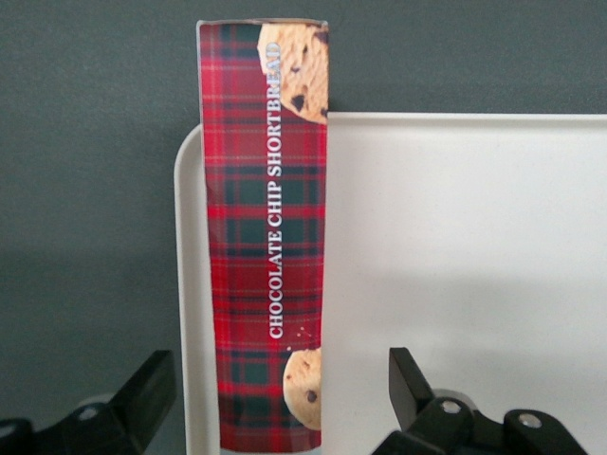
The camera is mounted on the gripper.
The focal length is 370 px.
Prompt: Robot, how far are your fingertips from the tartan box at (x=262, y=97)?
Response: 10.6 cm

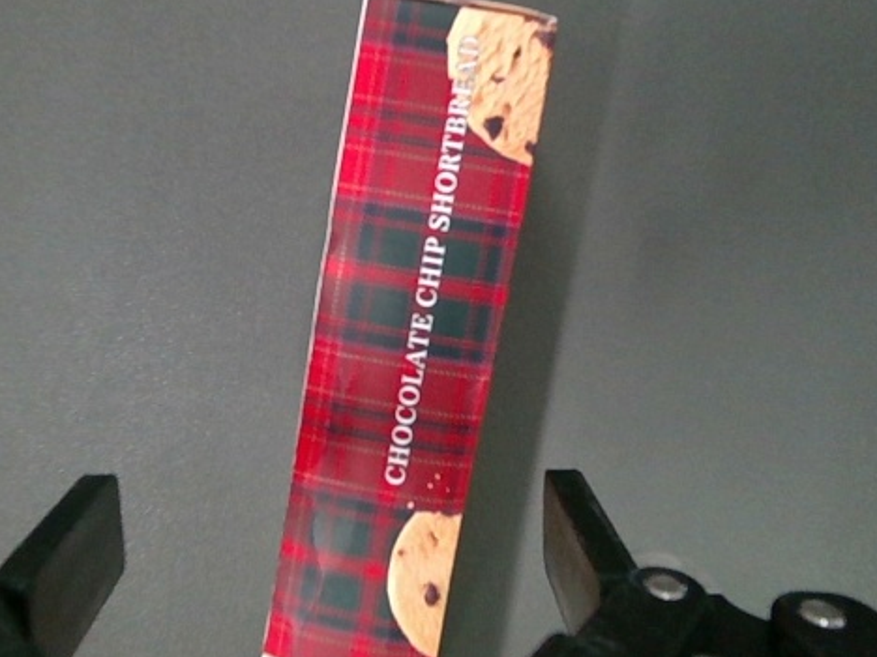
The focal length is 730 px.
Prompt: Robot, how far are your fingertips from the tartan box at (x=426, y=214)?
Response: 6.4 cm

